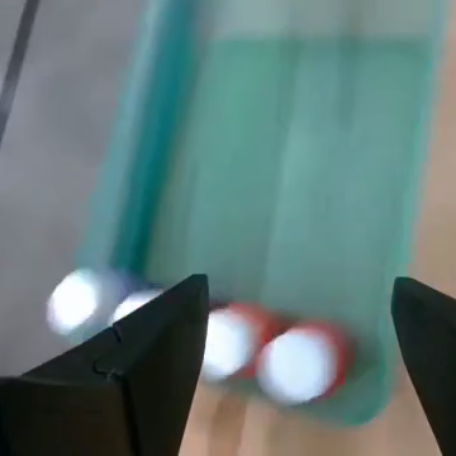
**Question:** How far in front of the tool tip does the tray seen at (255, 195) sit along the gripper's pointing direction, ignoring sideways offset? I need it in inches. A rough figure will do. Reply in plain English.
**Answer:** The tray is 7 inches ahead.

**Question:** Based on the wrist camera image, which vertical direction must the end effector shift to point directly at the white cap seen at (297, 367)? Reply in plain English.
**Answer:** Head down to aim at the white cap seen at (297, 367).

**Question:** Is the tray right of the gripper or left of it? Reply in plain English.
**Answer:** Going by the photo, left.

